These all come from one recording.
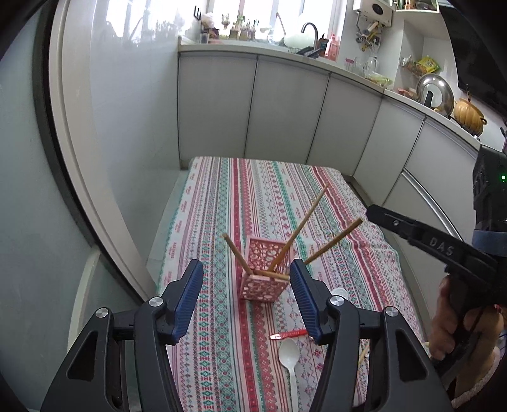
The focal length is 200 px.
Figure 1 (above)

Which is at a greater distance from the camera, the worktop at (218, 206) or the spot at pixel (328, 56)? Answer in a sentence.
It would be the spot at pixel (328, 56).
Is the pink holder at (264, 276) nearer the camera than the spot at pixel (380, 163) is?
yes
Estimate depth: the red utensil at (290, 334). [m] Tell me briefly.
Looks like 0.293 meters.
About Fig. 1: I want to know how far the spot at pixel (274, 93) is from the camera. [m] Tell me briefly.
Roughly 0.894 meters.
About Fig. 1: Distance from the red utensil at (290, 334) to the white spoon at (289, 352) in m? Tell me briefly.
Just about 0.035 meters.
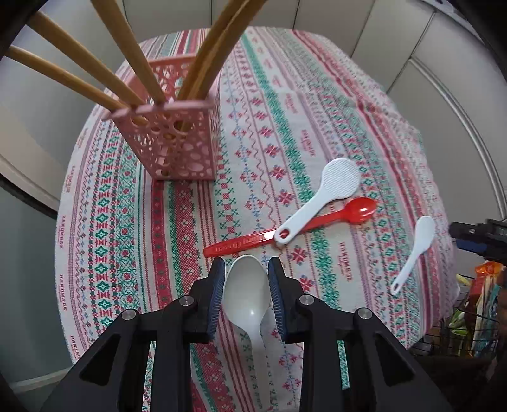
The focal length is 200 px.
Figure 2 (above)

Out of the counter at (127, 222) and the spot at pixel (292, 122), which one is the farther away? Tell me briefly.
Farther: the spot at pixel (292, 122)
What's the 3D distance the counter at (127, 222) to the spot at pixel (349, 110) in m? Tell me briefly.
roughly 0.346 meters
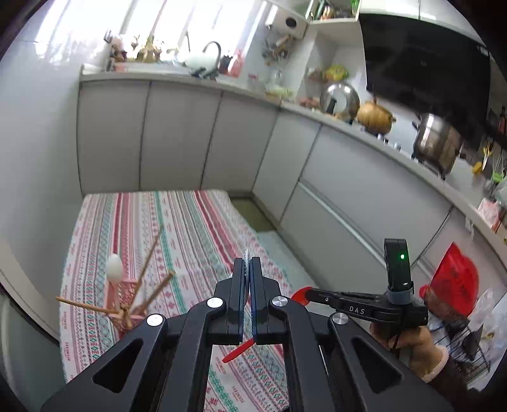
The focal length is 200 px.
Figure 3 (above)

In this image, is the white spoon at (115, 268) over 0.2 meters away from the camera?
yes
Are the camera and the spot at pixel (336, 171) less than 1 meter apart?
yes
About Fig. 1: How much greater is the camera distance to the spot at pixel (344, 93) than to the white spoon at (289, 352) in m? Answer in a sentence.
The spot at pixel (344, 93) sits 0.605 meters further back.
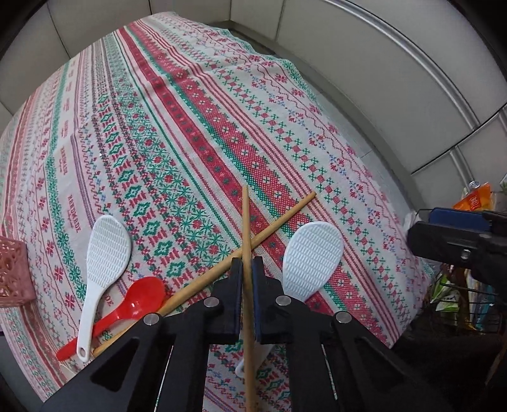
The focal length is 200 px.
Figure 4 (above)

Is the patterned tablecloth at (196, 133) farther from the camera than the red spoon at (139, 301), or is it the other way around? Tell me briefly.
Probably the patterned tablecloth.
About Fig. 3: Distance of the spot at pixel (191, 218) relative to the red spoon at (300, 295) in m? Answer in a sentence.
They're about 0.480 meters apart.
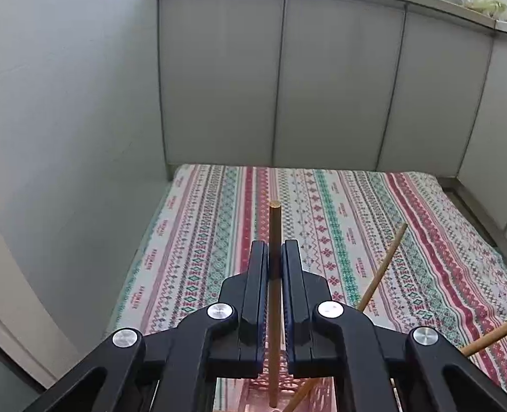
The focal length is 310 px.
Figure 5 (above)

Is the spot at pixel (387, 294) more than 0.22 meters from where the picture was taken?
yes
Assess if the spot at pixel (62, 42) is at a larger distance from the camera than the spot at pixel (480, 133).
no
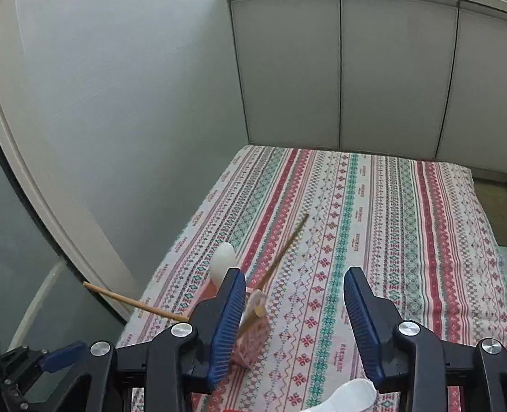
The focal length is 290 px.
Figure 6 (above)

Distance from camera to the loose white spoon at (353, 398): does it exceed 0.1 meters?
yes
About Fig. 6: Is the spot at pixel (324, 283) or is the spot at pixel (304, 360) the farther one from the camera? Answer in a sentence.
My answer is the spot at pixel (324, 283).
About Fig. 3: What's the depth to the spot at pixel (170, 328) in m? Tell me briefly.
Around 0.066 meters.
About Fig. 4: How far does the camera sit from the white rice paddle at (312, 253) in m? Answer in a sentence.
The camera is 0.140 meters from the white rice paddle at (312, 253).
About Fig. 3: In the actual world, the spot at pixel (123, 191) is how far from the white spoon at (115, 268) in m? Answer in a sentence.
I get 0.948 meters.
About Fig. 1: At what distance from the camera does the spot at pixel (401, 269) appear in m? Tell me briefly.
0.773 meters.
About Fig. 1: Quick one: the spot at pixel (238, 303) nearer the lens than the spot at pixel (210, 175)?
yes
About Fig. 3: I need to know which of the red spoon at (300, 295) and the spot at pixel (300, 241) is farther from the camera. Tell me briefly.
Probably the spot at pixel (300, 241).
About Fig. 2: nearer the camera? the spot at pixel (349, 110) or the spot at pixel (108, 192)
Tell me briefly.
Closer: the spot at pixel (108, 192)
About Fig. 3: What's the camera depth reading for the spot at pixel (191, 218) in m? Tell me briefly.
Maybe 0.652 meters.
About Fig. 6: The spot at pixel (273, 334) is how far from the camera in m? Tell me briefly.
0.375 meters from the camera.
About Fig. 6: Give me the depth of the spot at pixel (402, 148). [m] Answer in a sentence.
The camera is 1.013 meters from the spot at pixel (402, 148).
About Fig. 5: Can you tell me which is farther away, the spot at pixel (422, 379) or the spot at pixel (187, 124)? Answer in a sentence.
The farther one is the spot at pixel (187, 124).
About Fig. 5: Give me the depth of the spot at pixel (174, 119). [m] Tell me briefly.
Somewhere near 1.036 meters.
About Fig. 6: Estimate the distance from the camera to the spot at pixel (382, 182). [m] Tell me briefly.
About 0.579 meters.
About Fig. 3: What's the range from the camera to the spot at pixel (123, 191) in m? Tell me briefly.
Looks like 1.015 meters.
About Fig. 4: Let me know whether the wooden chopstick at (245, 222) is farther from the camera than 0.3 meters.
no
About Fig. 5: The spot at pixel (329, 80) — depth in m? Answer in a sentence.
The spot at pixel (329, 80) sits about 0.930 meters away.
